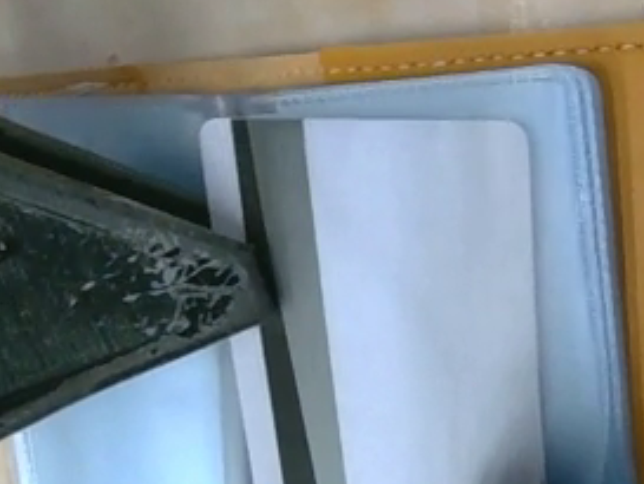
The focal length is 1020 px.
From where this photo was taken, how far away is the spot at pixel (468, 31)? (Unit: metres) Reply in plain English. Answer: The camera is separated from the spot at pixel (468, 31) by 0.147 m.
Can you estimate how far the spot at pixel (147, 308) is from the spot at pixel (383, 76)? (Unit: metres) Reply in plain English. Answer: Measured in 3D, the distance from the spot at pixel (383, 76) to the spot at pixel (147, 308) is 0.048 m.
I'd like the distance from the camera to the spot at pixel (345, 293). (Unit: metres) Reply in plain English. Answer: Judging by eye, the spot at pixel (345, 293) is 0.160 m from the camera.
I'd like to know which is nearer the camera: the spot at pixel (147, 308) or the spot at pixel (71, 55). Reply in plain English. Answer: Of the two, the spot at pixel (147, 308) and the spot at pixel (71, 55), the one nearest the camera is the spot at pixel (147, 308).
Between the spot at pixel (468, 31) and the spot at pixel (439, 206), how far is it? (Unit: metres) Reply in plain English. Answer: From the spot at pixel (439, 206) to the spot at pixel (468, 31) it is 0.025 m.
